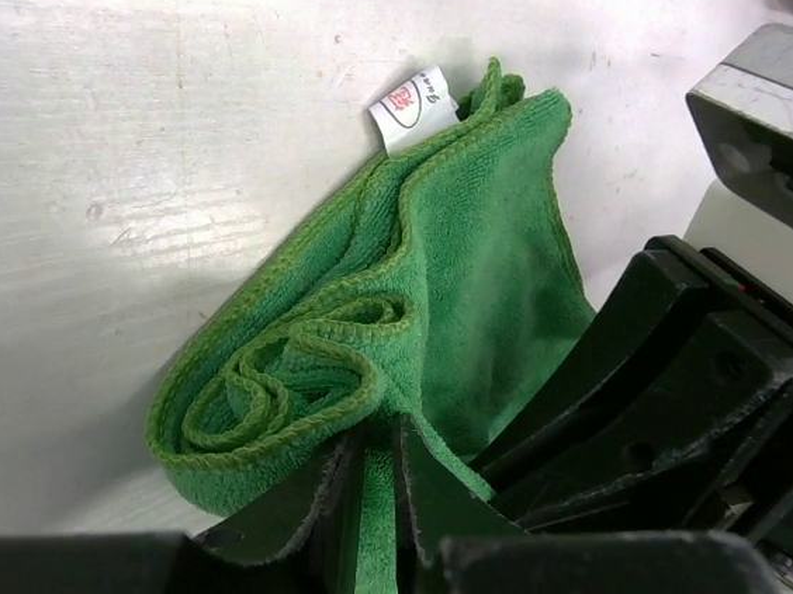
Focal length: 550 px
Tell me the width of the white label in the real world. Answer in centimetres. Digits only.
1.6
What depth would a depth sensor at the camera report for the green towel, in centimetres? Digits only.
16.0
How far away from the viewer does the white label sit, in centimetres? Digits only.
16.1
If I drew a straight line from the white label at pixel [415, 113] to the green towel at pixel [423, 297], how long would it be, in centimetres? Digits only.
5.5
